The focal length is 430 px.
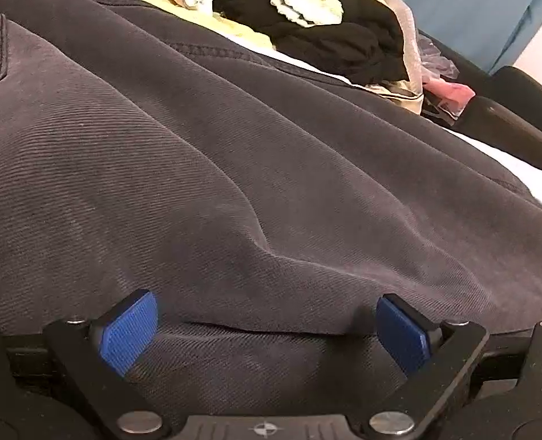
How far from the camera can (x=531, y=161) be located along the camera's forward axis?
0.98m

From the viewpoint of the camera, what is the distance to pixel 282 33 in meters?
0.90

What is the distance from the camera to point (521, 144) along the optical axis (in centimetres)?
94.0

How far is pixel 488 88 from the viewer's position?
1.58 m

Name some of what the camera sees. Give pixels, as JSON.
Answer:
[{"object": "dark trousers", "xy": [169, 156]}]

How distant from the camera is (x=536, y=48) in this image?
1.53 metres

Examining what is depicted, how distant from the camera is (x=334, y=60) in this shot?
2.876 feet

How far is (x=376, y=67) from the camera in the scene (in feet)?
3.20
